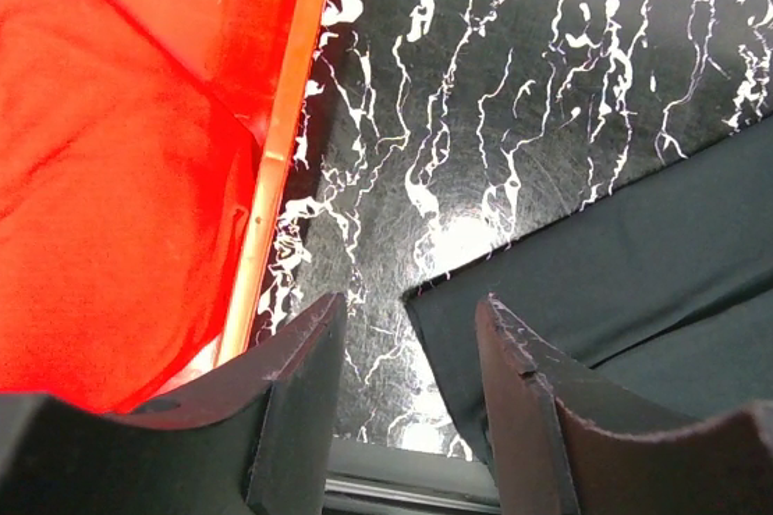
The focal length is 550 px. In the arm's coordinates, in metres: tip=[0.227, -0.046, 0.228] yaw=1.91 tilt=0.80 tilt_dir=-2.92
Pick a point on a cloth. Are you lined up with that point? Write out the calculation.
Cloth: at (114, 173)
Spot straight below the gripper: (378, 245)
Gap right in the image ≈ -0.159 m
Gap up in the image ≈ 0.045 m
Image right, in the arm's axes = (cos(yaw), sin(yaw)) = (cos(1.91), sin(1.91)) = (-0.333, 0.943)
Image up, in the arm's axes = (-sin(yaw), cos(yaw)) = (-0.943, -0.333)
Move = gap right * image right + gap up * image up = -0.159 * (-0.333, 0.943) + 0.045 * (-0.943, -0.333) = (0.011, -0.165) m
Target = tip + move = (0.227, -0.046) + (0.011, -0.165) = (0.238, -0.211) m
Distance to move = sqrt(0.011^2 + (-0.165)^2) = 0.165 m
Lined up (within 0.02 m)? 0.165 >= 0.02, so no
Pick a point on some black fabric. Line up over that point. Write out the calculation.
Black fabric: at (705, 284)
Spot straight below the gripper: (378, 245)
Gap right in the image ≈ 0.240 m
Gap up in the image ≈ -0.029 m
Image right, in the arm's axes = (cos(yaw), sin(yaw)) = (cos(1.91), sin(1.91)) = (-0.333, 0.943)
Image up, in the arm's axes = (-sin(yaw), cos(yaw)) = (-0.943, -0.333)
Move = gap right * image right + gap up * image up = 0.240 * (-0.333, 0.943) + (-0.029) * (-0.943, -0.333) = (-0.053, 0.236) m
Target = tip + move = (0.227, -0.046) + (-0.053, 0.236) = (0.174, 0.190) m
Distance to move = sqrt((-0.053)^2 + 0.236^2) = 0.242 m
Lined up before moving (within 0.02 m)? 0.242 >= 0.02, so no
